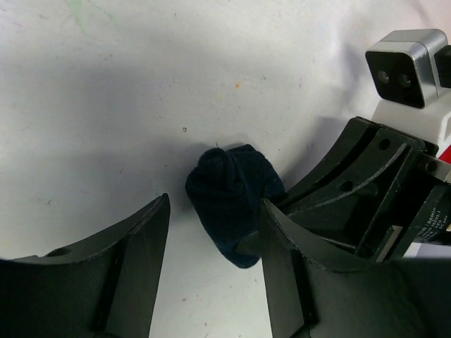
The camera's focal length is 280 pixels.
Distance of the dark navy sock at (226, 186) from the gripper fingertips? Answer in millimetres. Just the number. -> 13
